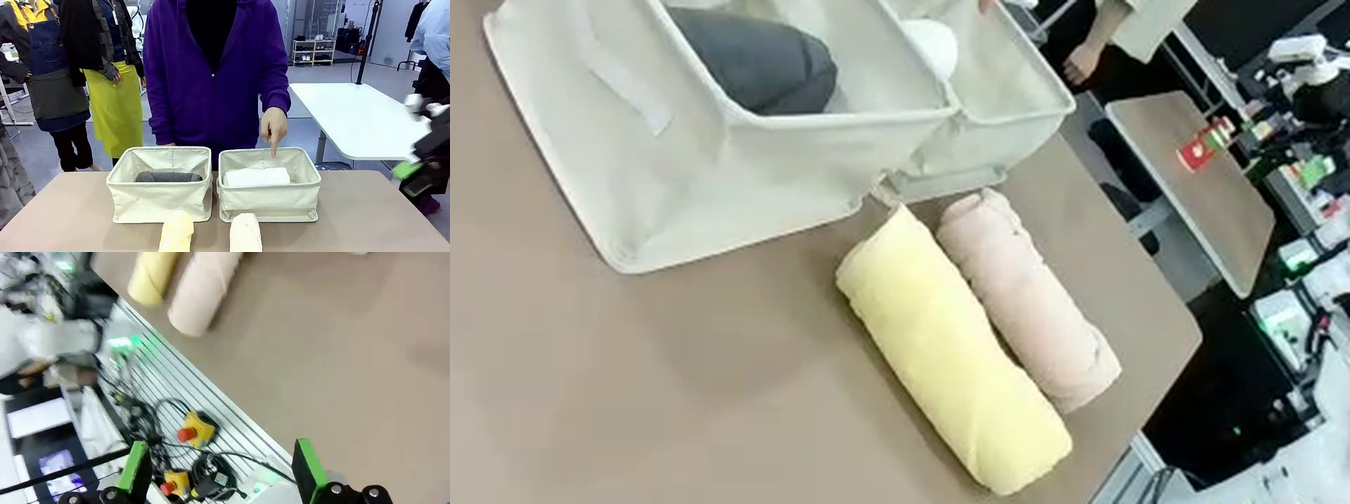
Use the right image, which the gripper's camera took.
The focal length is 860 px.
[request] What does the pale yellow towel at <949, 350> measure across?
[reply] 7.5 centimeters
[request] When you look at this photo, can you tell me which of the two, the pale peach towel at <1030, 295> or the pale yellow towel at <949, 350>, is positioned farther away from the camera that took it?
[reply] the pale peach towel
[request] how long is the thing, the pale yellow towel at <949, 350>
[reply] 20.6 centimeters
